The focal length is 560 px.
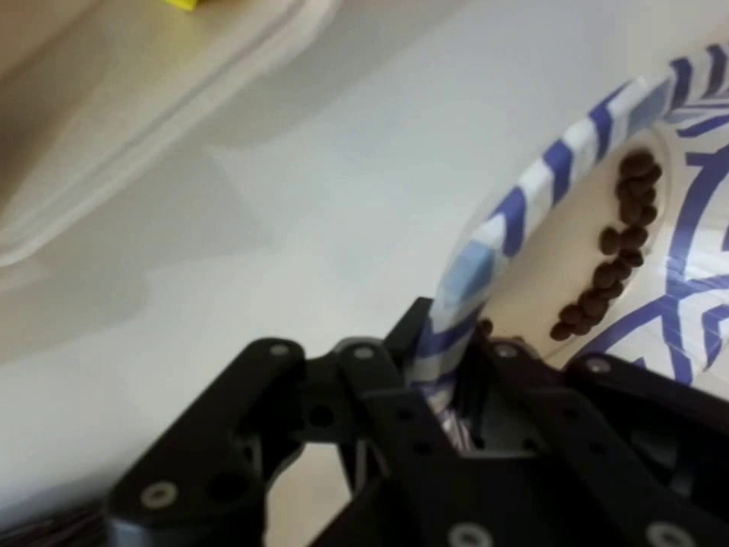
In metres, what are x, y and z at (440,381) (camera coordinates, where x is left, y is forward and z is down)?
(-0.018, 0.135, 0.026)

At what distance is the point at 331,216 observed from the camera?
24.2 cm

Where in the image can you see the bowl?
(711,228)

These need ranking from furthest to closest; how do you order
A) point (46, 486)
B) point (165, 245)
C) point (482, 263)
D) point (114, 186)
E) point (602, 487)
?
point (46, 486)
point (165, 245)
point (114, 186)
point (482, 263)
point (602, 487)

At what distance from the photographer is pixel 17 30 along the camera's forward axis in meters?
0.171

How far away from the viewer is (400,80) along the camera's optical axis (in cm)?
22.7

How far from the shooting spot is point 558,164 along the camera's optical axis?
0.396ft

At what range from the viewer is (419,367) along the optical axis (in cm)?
13.4

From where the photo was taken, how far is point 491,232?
4.84 inches

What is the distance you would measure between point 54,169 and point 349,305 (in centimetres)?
14.1

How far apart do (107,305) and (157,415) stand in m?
0.062

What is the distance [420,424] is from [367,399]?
1.2cm

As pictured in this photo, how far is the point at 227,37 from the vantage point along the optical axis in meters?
0.166

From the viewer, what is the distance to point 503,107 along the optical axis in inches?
9.81

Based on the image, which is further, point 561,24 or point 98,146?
point 561,24

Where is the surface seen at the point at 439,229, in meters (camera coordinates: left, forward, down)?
(-0.035, 0.265, -0.021)

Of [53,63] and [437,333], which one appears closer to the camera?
[437,333]

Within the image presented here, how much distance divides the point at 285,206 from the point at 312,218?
0.013 meters
